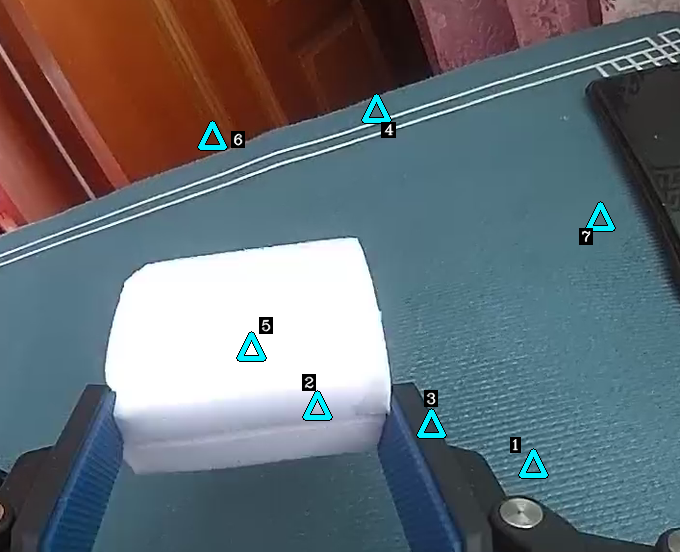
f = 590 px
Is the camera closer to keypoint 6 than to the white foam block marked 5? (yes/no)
no
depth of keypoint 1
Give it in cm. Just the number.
17.4
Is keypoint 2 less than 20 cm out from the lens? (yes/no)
yes
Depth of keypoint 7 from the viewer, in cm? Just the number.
23.7
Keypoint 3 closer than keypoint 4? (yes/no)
yes
